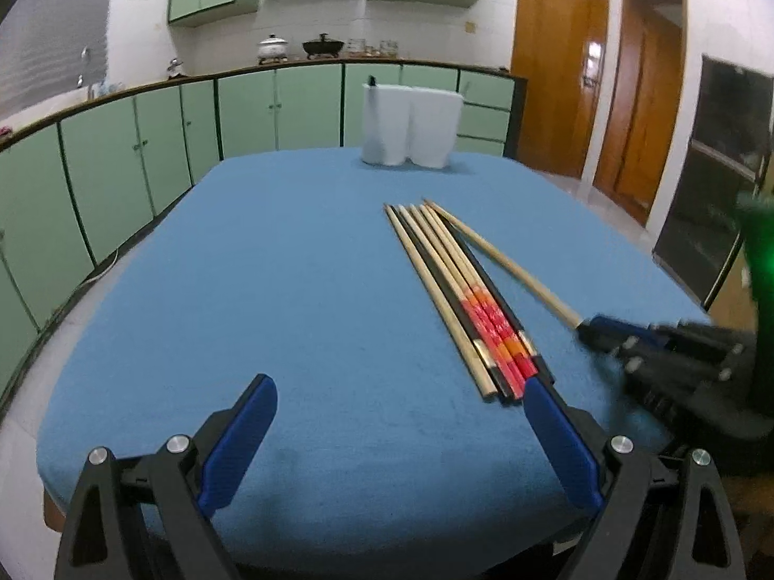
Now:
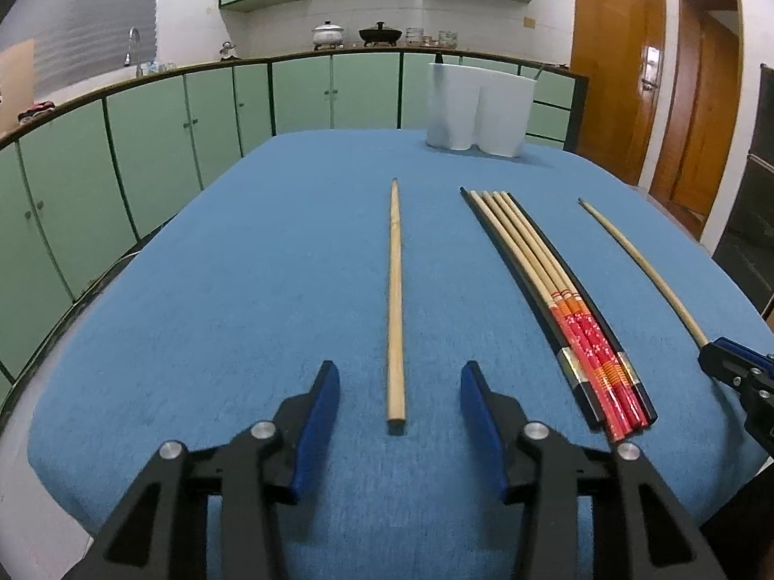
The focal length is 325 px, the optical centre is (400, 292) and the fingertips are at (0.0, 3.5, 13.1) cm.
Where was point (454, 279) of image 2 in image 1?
[377, 285]
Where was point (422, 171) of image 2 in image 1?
[354, 190]
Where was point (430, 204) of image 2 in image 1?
[359, 221]
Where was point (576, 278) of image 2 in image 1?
[485, 273]
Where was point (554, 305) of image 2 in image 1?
[464, 297]
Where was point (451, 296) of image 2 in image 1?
[375, 300]
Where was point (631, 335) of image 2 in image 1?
[535, 316]
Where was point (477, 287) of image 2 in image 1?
[397, 290]
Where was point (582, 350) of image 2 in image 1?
[486, 331]
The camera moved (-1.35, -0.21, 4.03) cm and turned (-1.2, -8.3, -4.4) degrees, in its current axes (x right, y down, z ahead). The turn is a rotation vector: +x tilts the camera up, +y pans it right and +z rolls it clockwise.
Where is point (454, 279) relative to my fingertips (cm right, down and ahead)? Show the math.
Same point in image 1: (377, 285)
Lens distortion: small
With the camera's turn undone = (377, 285) rotated by (1.2, 8.3, 4.4) degrees = (425, 278)
Disparity in x = 425 - 454 = -29 px
Pixels from centre = 425 - 400 = 25 px
Depth = (focal length * move right - pixels from centre * move ahead) / disparity = (325 * (-1.35) - 25 * 4.03) / (-29) = (-438.75 - 100.75) / (-29) = -539.5 / (-29) = 18.6 cm
Right of the camera = (x - centre x) * depth / focal length = (454 - 400) * 18.6 / 325 = 3.1 cm
Down from the camera = (y - centre y) * depth / focal length = (279 - 292) * 18.6 / 325 = -0.7 cm
From the fingertips = (right, down, depth) - fingertips = (3.1, -0.7, 18.6) - (0.0, 3.5, 13.1) = (3.1, -4.2, 5.5) cm
Would closing now pinch that exact spot? no
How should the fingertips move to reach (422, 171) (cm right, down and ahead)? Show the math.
Same point in image 1: (354, 190)
Lens distortion: too large to triangulate
Estimated depth ≈ 33.4 cm
Right of the camera ≈ 2.4 cm
Down from the camera ≈ -13.0 cm
From the fingertips = (right, down, depth) - fingertips = (2.4, -13.0, 33.4) - (0.0, 3.5, 13.1) = (2.4, -16.5, 20.3) cm
Would closing now pinch that exact spot? no
